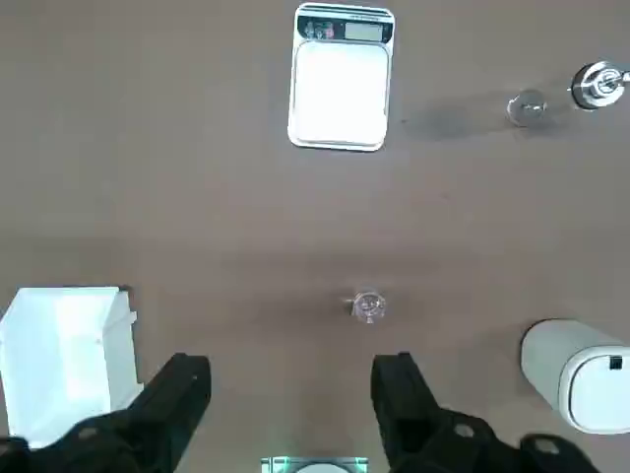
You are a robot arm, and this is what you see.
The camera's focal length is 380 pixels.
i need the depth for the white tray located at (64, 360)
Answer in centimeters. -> That's 66.3 cm.
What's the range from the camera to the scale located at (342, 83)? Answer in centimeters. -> It's 55.9 cm away.
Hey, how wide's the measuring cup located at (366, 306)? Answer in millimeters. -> Roughly 57 mm.
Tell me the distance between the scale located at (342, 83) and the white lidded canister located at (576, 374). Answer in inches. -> Straight line: 21.0 in.
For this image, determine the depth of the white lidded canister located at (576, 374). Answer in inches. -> Depth: 20.9 in.
